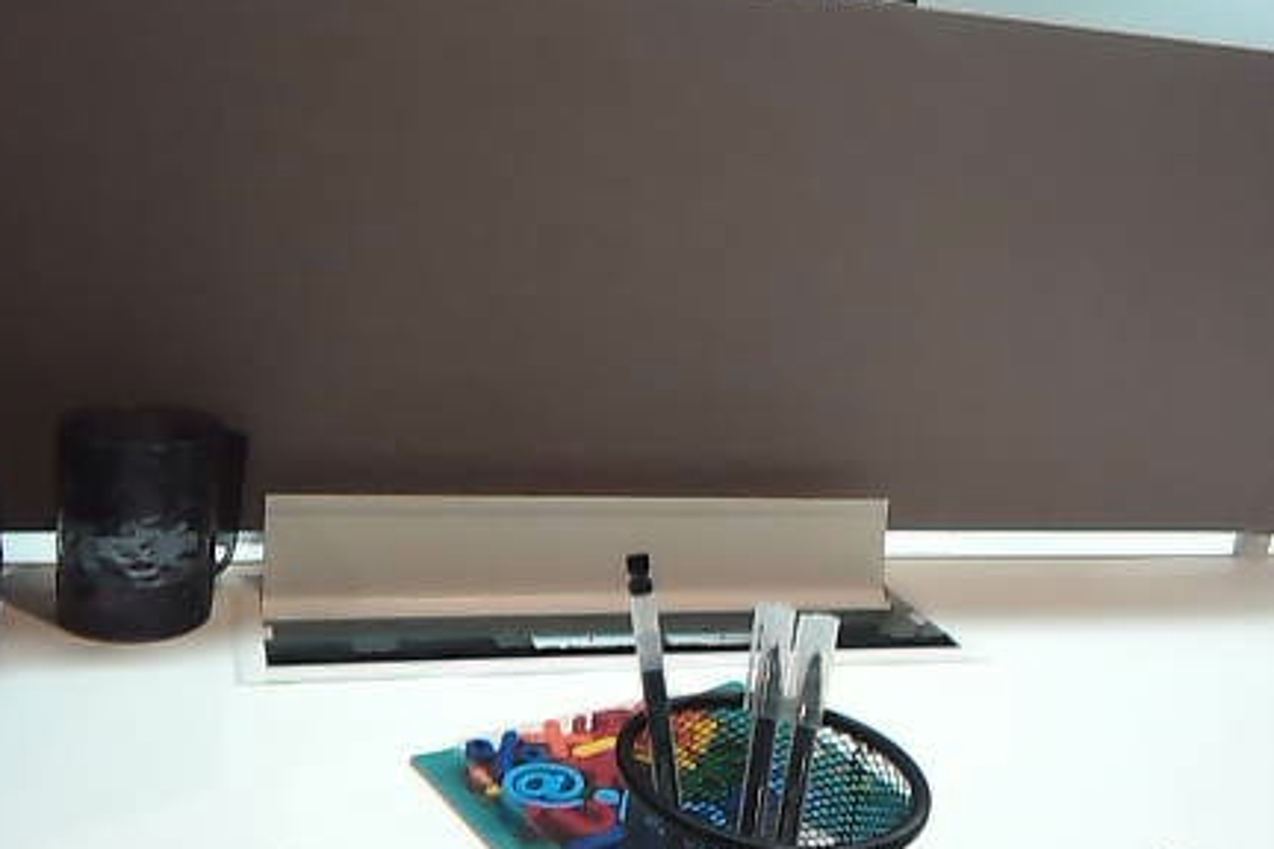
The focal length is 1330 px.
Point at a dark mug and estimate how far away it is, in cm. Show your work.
Location: (148, 476)
Endpoints: (151, 408), (151, 638)
Size in the image = 638 - 408 = 230 px
Physical size ~ 11.5 cm
Distance = focal length * physical size / size in the image = 1330 * 11.5 / 230 = 66.5 cm
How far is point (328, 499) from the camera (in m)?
0.718
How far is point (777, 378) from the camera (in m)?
0.806
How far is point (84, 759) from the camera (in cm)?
54.2
